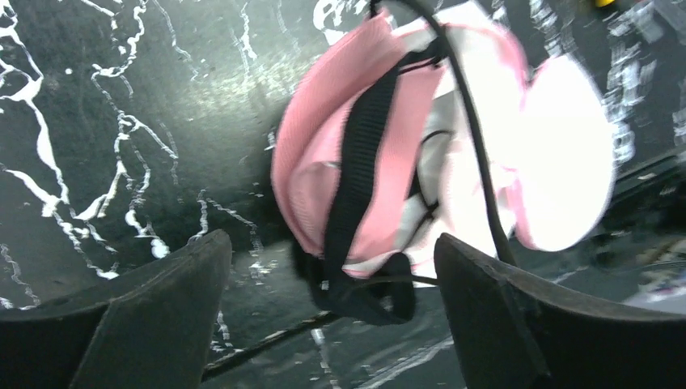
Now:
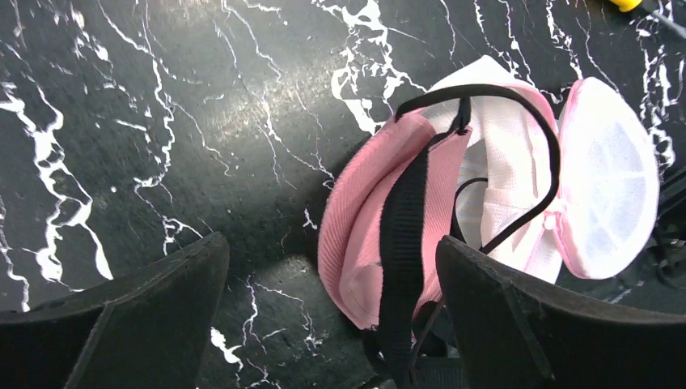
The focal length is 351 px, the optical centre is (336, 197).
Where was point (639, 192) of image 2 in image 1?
[591, 178]
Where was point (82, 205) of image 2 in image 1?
[31, 80]
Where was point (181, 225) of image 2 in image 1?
[138, 124]
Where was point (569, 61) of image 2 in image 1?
[543, 43]
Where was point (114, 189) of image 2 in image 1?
[69, 70]
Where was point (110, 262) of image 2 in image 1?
[54, 149]
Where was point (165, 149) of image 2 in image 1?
[132, 40]
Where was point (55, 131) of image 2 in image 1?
out of view
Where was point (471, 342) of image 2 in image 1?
on the gripper
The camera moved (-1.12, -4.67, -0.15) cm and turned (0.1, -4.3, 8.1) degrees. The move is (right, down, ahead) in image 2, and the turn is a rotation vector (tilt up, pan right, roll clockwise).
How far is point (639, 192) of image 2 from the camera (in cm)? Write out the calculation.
Match in image 1: (591, 178)
Lens distortion: small
Corrected for the turn = (591, 178) rotated by (-0.1, 4.3, -8.1) degrees = (628, 138)
Shift in y = 138 − 192 = -54 px
Pixels from centre = 138 − 197 = -59 px
Depth = (focal length × move down − pixels from centre × move ahead) / shift = (351 × (-4.67) − (-59) × (-0.15)) / (-54) = (-1639.17 − 8.85) / (-54) = -1648.02 / (-54) = 30.5 cm
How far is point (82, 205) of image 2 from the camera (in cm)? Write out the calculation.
Match in image 1: (31, 80)
Lens distortion: small
Corrected for the turn = (31, 80) rotated by (-0.1, 4.3, -8.1) degrees = (62, 127)
Shift in y = 127 − 205 = -78 px
Pixels from centre = 127 − 197 = -70 px
Depth = (focal length × move down − pixels from centre × move ahead) / shift = (351 × (-4.67) − (-70) × (-0.15)) / (-78) = (-1639.17 − 10.5) / (-78) = -1649.67 / (-78) = 21.1 cm
